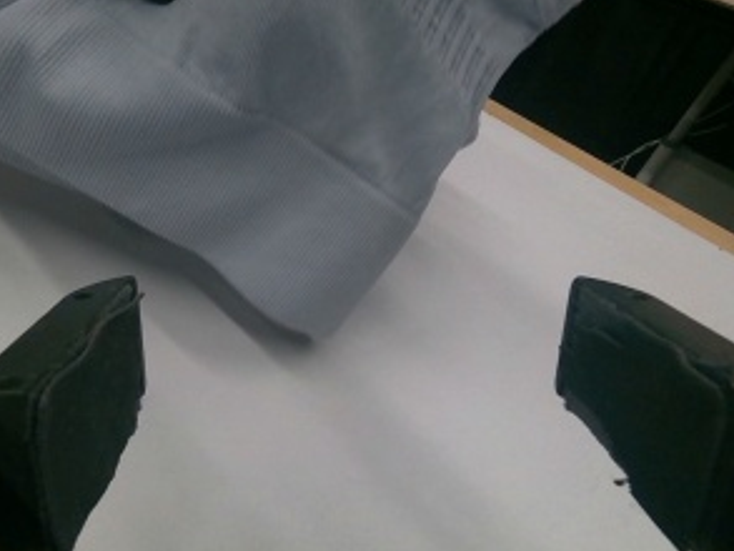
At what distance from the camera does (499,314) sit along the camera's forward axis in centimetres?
27.4

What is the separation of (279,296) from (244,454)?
56mm

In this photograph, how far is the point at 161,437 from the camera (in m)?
0.171

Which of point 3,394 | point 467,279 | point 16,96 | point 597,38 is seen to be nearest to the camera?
point 3,394

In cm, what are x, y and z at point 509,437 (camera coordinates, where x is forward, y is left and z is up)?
(21.9, -5.4, -6.3)

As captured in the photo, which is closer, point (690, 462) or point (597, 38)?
point (690, 462)

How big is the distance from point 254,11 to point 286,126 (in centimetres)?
3.8

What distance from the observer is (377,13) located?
17.5 centimetres

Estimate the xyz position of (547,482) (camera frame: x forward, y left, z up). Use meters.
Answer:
(0.209, -0.065, -0.076)

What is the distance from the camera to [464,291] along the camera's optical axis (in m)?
0.279

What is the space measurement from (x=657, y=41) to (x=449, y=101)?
1.643m

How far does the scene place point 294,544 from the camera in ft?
0.527

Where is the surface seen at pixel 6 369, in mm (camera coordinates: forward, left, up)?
(62, 44, -12)

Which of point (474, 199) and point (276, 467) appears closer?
point (276, 467)

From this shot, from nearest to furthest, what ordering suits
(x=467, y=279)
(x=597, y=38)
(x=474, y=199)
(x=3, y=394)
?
(x=3, y=394) < (x=467, y=279) < (x=474, y=199) < (x=597, y=38)

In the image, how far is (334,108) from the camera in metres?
0.186

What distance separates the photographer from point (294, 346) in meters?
0.217

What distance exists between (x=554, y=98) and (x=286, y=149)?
189.6cm

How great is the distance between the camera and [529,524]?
0.192 m

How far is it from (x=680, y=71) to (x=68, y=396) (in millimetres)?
1786

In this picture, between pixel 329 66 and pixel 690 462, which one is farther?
pixel 329 66

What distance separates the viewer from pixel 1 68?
6.68 inches

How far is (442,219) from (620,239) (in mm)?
130
